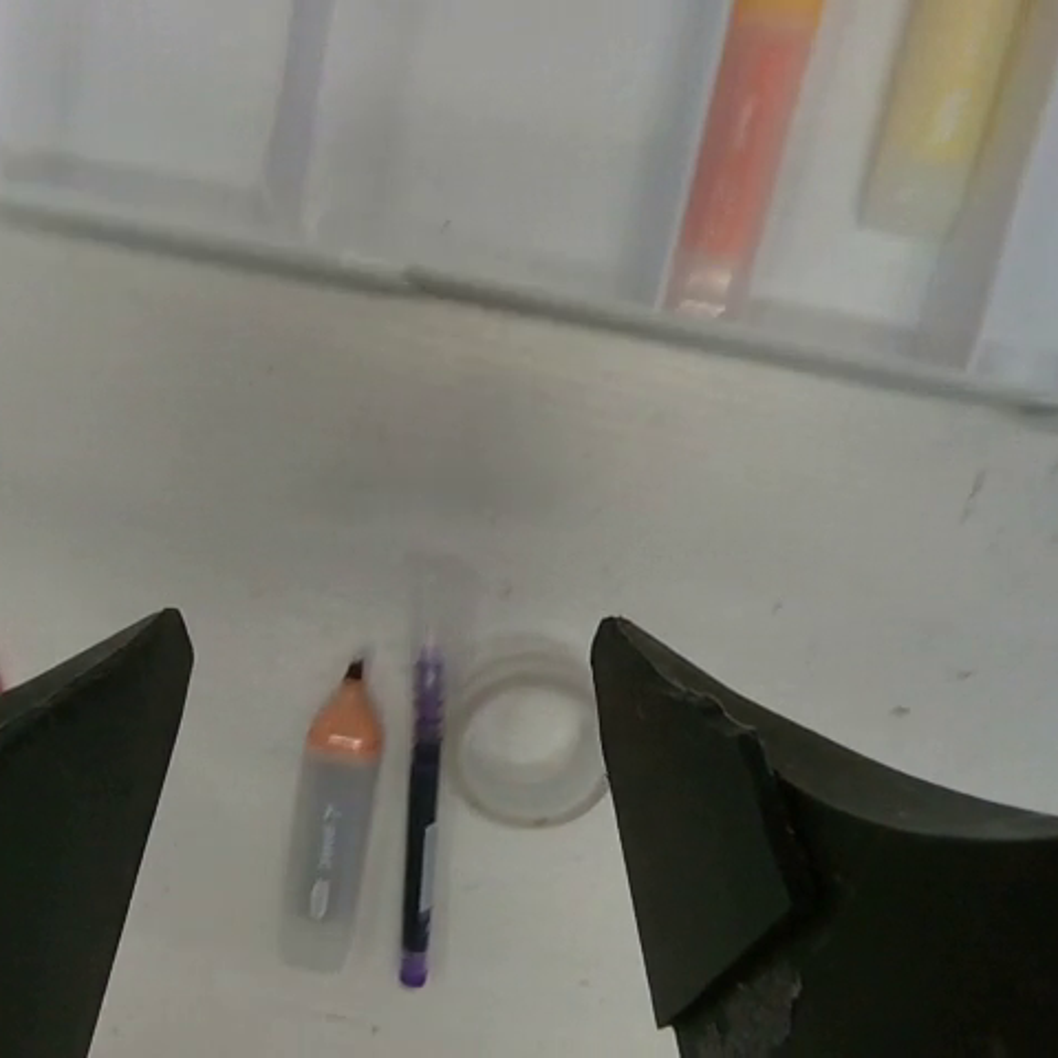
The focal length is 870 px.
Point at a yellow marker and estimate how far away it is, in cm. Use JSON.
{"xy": [957, 45], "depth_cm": 21.8}
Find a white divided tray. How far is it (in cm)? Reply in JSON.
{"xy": [492, 144], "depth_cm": 24.0}
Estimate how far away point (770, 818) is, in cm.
7.7
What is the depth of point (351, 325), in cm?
25.4
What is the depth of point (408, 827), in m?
0.274
